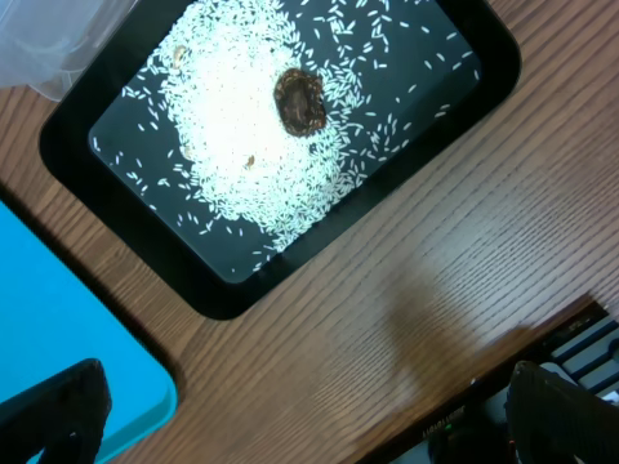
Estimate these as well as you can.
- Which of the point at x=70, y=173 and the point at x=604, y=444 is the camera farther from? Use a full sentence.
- Depth comparison of the point at x=70, y=173 and the point at x=604, y=444: the farther is the point at x=70, y=173.
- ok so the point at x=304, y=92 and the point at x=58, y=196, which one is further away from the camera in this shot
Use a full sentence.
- Of the pair the point at x=304, y=92 and the point at x=58, y=196, the one farther out is the point at x=58, y=196.
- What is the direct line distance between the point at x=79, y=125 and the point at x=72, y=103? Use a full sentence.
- The distance separating the point at x=79, y=125 and the point at x=72, y=103 is roughly 28 millimetres.
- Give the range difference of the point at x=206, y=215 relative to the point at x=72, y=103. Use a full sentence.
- With the point at x=72, y=103 set to zero depth, the point at x=206, y=215 sits at 53 millimetres.
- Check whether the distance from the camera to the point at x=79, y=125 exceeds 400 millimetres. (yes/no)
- No
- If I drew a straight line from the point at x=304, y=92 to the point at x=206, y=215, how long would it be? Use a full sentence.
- The distance separating the point at x=304, y=92 and the point at x=206, y=215 is roughly 122 millimetres.
